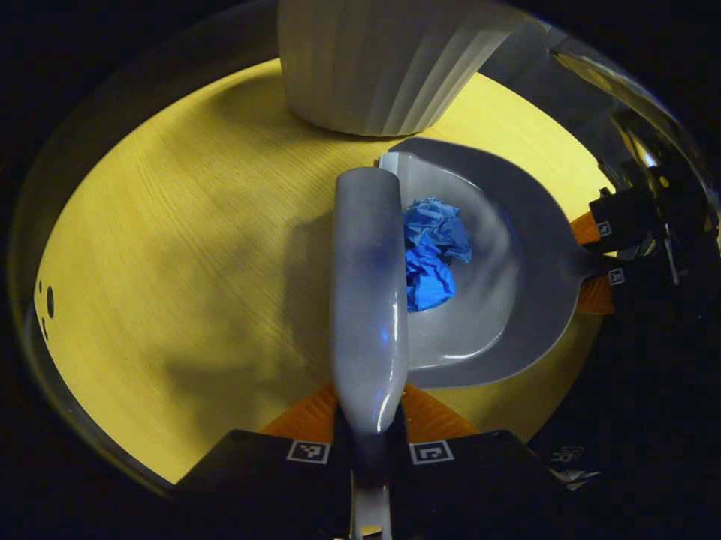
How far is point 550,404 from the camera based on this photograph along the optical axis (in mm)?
167

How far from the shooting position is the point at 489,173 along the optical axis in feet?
0.612

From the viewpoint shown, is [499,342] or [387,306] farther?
[499,342]

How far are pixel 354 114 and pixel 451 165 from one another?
106 mm

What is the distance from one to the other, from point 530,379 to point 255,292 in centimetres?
27.0

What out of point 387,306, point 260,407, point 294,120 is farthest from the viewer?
point 294,120

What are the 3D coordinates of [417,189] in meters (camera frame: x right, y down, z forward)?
(0.050, -0.082, 0.200)

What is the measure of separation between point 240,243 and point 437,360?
7.47 inches

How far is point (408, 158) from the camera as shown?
8.04 inches

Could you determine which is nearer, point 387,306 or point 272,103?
point 387,306

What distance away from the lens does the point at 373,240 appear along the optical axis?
0.374 ft

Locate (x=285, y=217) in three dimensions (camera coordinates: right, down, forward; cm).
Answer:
(-6.1, -4.8, 18.5)

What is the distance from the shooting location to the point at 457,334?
0.584 ft

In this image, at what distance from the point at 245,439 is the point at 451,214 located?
20.2 cm

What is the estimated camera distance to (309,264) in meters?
0.179

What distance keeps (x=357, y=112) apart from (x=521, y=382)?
32.2cm

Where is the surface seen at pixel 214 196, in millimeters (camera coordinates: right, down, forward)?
(-136, -78, 184)

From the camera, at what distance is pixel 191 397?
0.144m

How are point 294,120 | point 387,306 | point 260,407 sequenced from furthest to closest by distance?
point 294,120, point 260,407, point 387,306

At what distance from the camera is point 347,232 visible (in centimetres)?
11.6

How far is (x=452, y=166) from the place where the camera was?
0.658ft

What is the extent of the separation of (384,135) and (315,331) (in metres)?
0.211

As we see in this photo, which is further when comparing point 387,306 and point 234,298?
point 234,298
